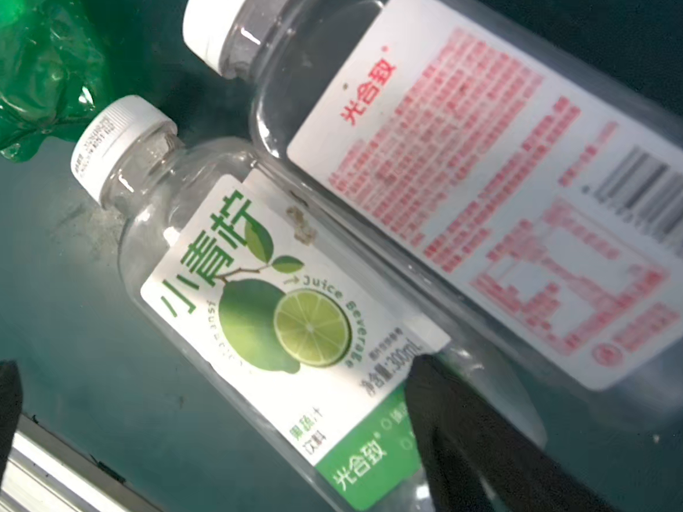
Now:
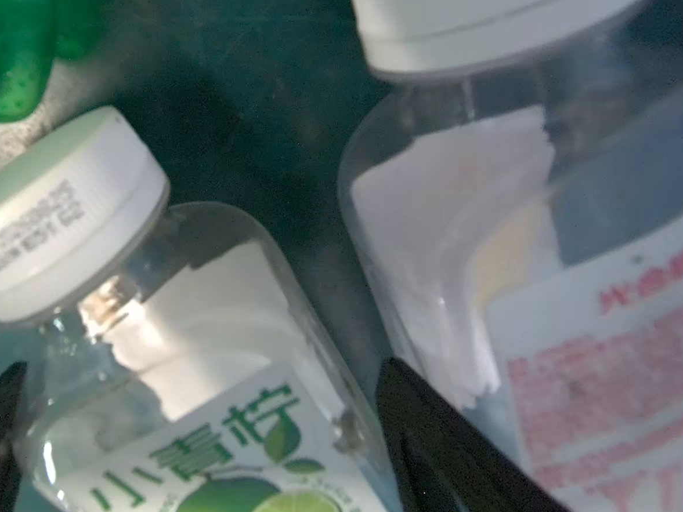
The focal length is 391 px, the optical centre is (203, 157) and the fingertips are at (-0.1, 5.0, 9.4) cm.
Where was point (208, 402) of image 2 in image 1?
[197, 214]
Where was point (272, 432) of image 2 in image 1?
[247, 233]
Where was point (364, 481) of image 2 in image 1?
[338, 270]
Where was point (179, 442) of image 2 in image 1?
[192, 248]
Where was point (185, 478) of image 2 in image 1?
[210, 281]
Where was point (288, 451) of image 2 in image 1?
[268, 251]
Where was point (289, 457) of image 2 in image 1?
[272, 257]
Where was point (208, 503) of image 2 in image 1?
[236, 305]
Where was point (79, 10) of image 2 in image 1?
[132, 70]
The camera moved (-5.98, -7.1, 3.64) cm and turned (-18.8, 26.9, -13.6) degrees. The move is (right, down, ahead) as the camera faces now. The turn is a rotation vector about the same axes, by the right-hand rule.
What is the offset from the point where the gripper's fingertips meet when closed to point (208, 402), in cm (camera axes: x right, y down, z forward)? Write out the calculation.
Match in image 1: (197, 214)
Lens distortion: small
Corrected for the turn = (197, 214) rotated by (18.8, -26.9, 13.6) degrees = (-3, 54)
Disparity in y = 54 - 402 = -348 px
Pixels from centre = 54 - 157 = -103 px
Depth = (focal length * move down - pixels from centre * move ahead) / disparity = (391 * (-7.1) - (-103) * 3.64) / (-348) = (-2776.1 - (-374.92)) / (-348) = -2401.18 / (-348) = 6.9 cm
Right of the camera: about 0.1 cm
Down from the camera: about 4.1 cm
Offset = (right, down, depth) - fingertips = (0.1, 4.1, 6.9) - (-0.1, 5.0, 9.4) = (0.2, -0.9, -2.5) cm
Would the fingertips close on that exact spot? no
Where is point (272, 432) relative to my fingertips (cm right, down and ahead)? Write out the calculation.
Match in image 1: (247, 233)
Lens distortion: small
Corrected for the turn = (247, 233) rotated by (18.8, -26.9, 13.6) degrees = (53, 88)
Disparity in y = 88 - 432 = -344 px
Pixels from centre = 88 - 157 = -69 px
Depth = (focal length * move down - pixels from centre * move ahead) / disparity = (391 * (-7.1) - (-69) * 3.64) / (-344) = (-2776.1 - (-251.16)) / (-344) = -2524.94 / (-344) = 7.3 cm
Right of the camera: about 1.3 cm
Down from the camera: about 4.9 cm
Offset = (right, down, depth) - fingertips = (1.3, 4.9, 7.3) - (-0.1, 5.0, 9.4) = (1.4, -0.1, -2.1) cm
Would the fingertips close on that exact spot? maybe
